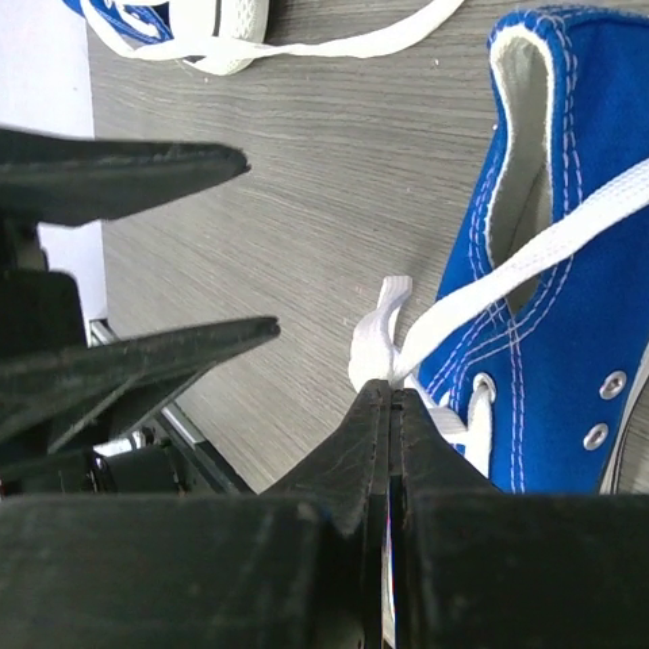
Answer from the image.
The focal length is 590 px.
Distance from the fingertips to the blue shoe located at x=625, y=87: 87 millimetres.
